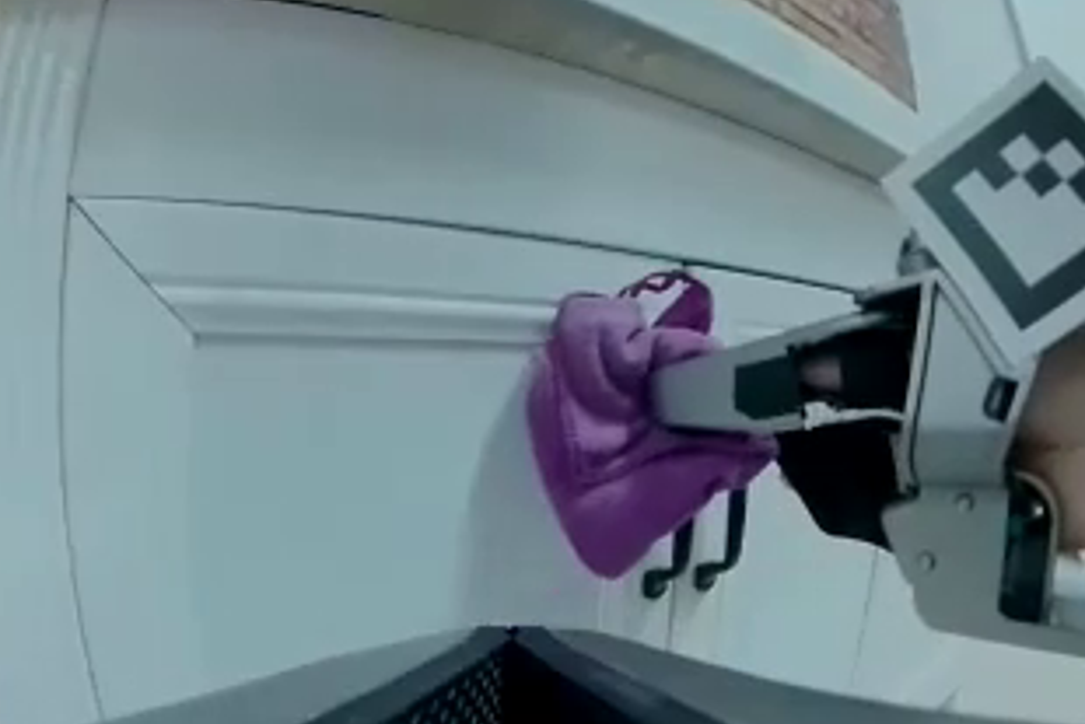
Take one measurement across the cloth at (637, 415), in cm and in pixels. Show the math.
Real size ≈ 10.5 cm
Endpoints: (584, 293), (683, 521)
Apparent size = √((683 − 584)² + (521 − 293)²) = 249 px
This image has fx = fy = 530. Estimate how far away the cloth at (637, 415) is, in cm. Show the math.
Depth = focal length × real size ÷ apparent size = 530 × 10.5 ÷ 249 = 22.3 cm
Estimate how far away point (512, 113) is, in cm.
22.7
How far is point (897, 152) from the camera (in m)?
0.309
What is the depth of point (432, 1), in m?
0.191
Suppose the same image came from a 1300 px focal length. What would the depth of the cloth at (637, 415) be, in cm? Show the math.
Depth = focal length × real size ÷ apparent size = 1300 × 10.5 ÷ 249 = 54.8 cm
